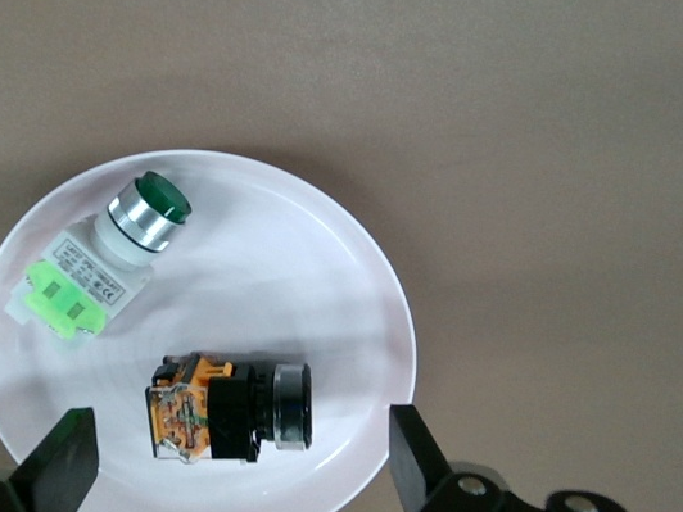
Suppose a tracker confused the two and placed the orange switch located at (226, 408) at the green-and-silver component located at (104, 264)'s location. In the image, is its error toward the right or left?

left

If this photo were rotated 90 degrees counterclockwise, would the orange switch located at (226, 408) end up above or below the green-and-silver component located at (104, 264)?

above

